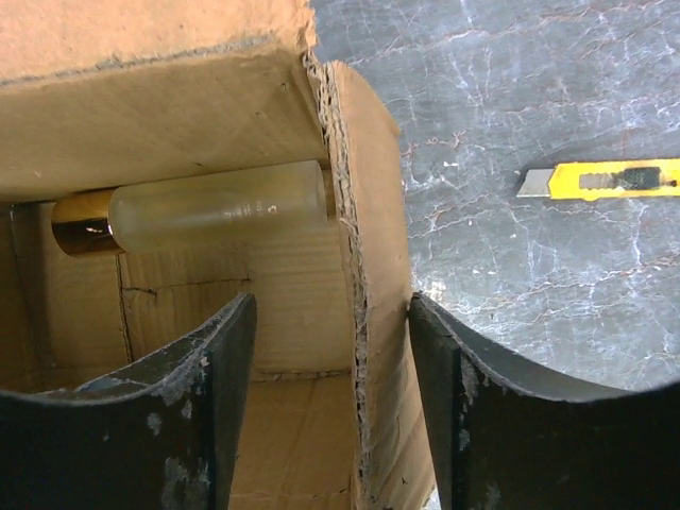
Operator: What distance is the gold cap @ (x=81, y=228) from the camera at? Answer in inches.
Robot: 9.8 in
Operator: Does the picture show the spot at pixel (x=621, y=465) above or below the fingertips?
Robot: below
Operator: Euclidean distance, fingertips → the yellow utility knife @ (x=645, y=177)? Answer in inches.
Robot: 9.2 in
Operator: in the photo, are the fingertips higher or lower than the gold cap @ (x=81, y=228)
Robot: lower
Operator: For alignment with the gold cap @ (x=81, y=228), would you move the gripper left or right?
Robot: left
